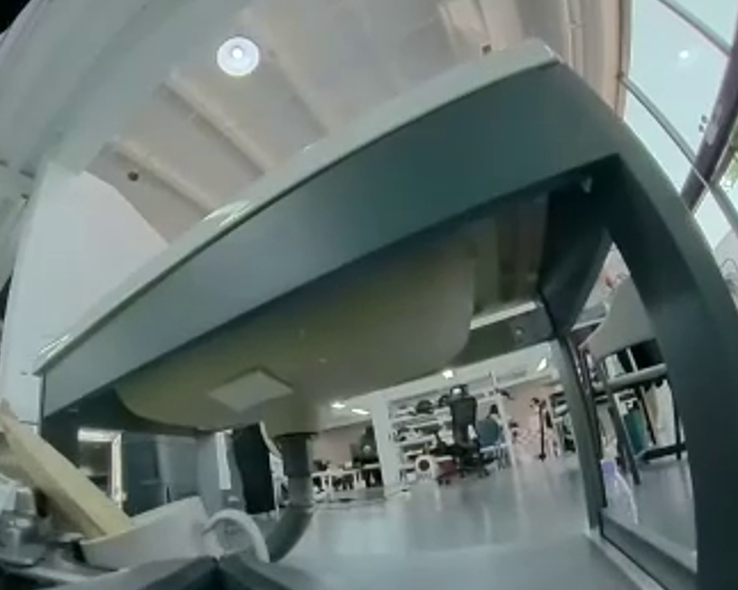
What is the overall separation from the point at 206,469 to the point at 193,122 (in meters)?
6.387

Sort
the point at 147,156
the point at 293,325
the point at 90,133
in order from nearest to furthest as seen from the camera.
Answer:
the point at 293,325 < the point at 90,133 < the point at 147,156

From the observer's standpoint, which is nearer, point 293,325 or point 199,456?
point 293,325

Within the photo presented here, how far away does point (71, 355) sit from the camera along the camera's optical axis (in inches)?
12.53

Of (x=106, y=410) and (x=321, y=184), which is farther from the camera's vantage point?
(x=106, y=410)

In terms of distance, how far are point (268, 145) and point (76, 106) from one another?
4.910 m

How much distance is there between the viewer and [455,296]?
33.6 cm

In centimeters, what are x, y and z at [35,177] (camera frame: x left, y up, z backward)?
(234.2, 111.0, -183.9)

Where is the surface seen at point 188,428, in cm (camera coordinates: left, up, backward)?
(34.6, -25.8, -57.7)

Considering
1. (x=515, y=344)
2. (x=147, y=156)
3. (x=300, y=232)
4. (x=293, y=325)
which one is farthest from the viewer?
(x=147, y=156)

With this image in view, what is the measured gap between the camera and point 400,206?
22.3 centimetres

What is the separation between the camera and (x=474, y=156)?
216 millimetres

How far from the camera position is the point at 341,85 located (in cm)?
575.4

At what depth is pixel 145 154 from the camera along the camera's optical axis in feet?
17.685

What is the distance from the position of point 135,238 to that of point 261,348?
3743 mm

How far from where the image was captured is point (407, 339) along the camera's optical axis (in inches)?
13.93

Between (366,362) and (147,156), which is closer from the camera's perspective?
(366,362)

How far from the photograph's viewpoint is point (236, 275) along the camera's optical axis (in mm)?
254

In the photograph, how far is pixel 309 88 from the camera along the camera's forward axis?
5.616 meters

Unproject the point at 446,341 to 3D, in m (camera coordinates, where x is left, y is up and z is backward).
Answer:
(-0.084, -0.048, -0.388)

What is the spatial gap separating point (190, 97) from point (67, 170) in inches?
160.37

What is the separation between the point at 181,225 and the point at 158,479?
23.029 feet

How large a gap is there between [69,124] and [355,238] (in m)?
2.623
